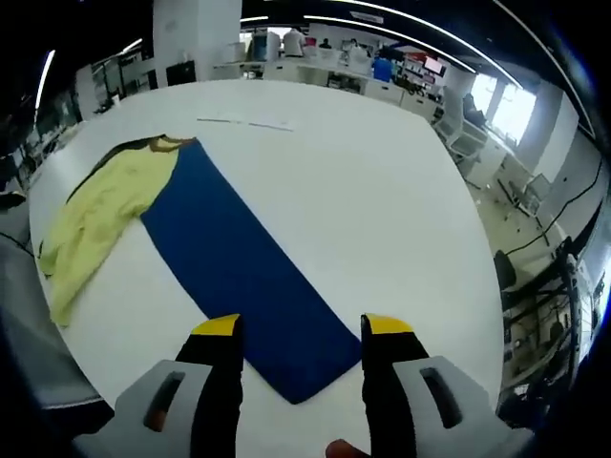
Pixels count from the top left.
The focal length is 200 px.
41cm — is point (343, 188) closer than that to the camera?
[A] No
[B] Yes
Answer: B
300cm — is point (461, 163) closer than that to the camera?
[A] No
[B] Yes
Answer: B
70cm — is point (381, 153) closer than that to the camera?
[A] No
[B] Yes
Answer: B
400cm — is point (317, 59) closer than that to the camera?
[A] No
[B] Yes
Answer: B
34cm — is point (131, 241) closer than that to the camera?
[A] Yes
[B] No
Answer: A
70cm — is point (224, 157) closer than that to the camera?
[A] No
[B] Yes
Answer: B
